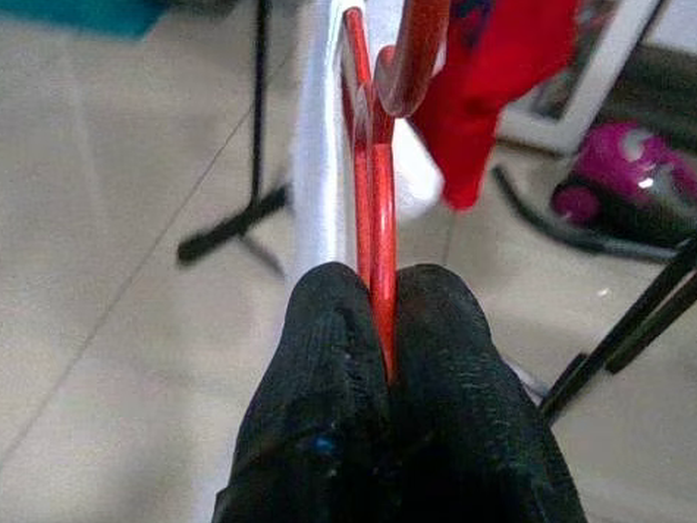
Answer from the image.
How far would I have to move to get from the spot at pixel 389,384 to the spot at pixel 470,24 in a straight line in m? Roughly is fine. -> approx. 0.57 metres
How far off is the spot at pixel 380,401 from the spot at pixel 599,365 in m? Roughly is fine. -> approx. 0.83 metres
Would you say the spot at pixel 470,24 or the spot at pixel 380,401 is farther from the camera? -> the spot at pixel 470,24
